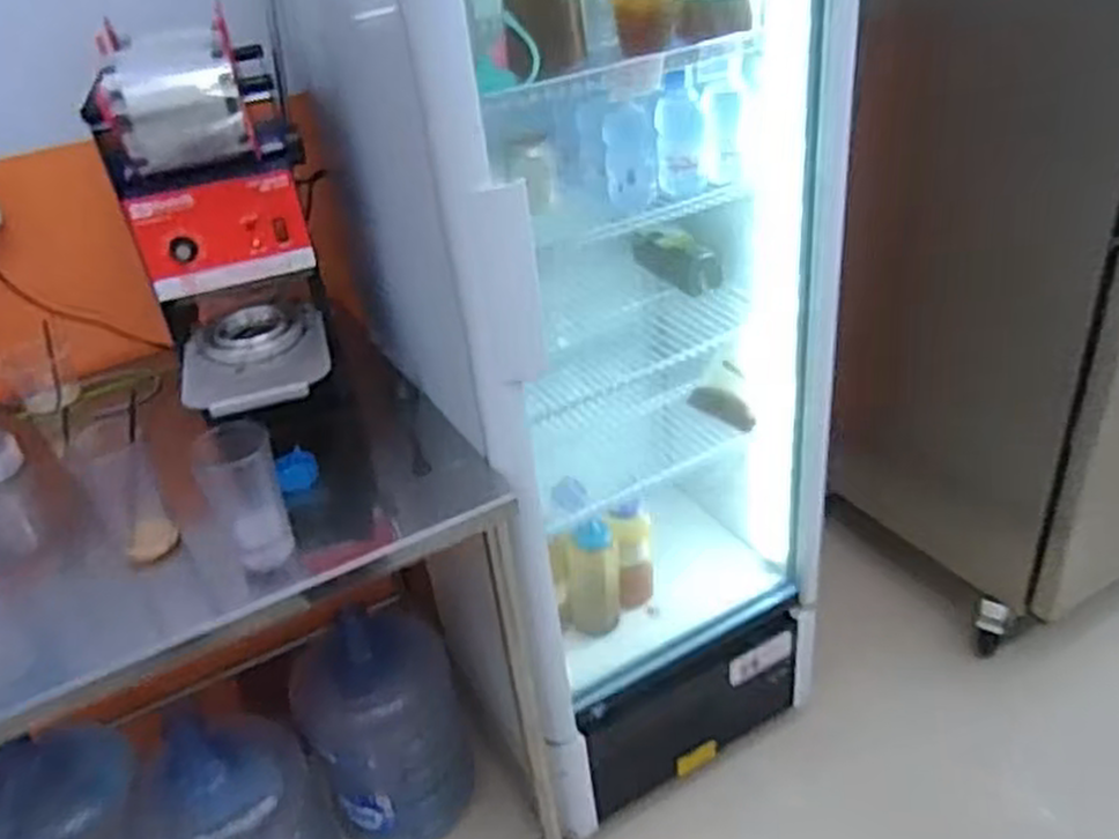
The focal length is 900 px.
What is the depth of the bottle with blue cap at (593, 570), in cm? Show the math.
Opposite edges: (593, 517), (596, 637)
Actual size across the view ≈ 19.6 cm
Apparent size = √((596 - 593)² + (637 - 517)²) = 120 px
Depth = focal length × actual size / apparent size = 900 × 19.6 / 120 = 147.0 cm
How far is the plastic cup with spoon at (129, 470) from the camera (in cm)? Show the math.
Opposite edges: (102, 416), (147, 564)
Actual size across the view ≈ 17.4 cm
Apparent size = √((147 - 102)² + (564 - 416)²) = 155 px
Depth = focal length × actual size / apparent size = 900 × 17.4 / 155 = 101.0 cm
